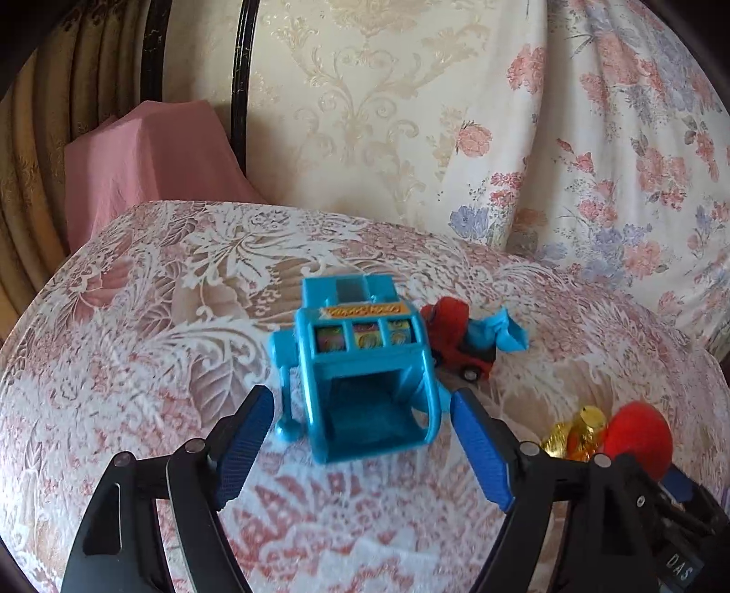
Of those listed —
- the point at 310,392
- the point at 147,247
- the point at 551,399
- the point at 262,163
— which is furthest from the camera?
the point at 262,163

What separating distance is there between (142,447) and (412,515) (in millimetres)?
136

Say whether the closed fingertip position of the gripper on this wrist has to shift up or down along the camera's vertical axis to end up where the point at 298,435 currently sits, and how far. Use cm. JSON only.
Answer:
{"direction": "down", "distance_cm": 2.0}

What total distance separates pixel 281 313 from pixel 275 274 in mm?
39

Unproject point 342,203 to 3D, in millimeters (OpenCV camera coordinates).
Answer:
(-40, -250, 592)

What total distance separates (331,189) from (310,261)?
429 mm

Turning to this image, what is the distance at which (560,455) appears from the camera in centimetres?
11.0

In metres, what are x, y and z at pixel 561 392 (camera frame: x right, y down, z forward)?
(0.143, 0.054, 0.157)

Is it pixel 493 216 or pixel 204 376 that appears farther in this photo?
pixel 493 216

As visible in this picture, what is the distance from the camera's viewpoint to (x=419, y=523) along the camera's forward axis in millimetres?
100

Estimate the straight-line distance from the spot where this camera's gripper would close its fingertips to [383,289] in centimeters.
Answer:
4.8

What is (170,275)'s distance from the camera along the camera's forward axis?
185 mm

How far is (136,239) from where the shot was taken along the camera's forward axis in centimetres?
21.5

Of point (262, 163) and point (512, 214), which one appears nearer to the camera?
point (512, 214)

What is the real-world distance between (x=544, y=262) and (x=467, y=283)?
15.71 inches

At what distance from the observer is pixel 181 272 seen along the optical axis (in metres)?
0.190

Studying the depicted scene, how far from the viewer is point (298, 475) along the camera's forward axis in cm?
11.0

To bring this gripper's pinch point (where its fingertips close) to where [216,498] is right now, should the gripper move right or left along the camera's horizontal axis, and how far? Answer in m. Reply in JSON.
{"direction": "left", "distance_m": 0.038}

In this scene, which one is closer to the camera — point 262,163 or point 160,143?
point 160,143

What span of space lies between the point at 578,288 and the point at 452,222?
0.262 m

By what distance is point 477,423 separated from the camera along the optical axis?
8.6cm

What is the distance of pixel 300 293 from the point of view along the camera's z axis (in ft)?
0.623

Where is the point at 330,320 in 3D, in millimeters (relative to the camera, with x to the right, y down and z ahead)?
(-12, 2, 107)

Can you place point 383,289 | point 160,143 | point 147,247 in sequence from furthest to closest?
point 160,143 → point 147,247 → point 383,289

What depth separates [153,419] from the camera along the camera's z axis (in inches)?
4.39

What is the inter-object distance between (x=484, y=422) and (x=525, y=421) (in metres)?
0.084

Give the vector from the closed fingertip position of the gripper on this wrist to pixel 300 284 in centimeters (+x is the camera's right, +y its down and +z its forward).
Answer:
(-4.2, -5.7, 6.5)
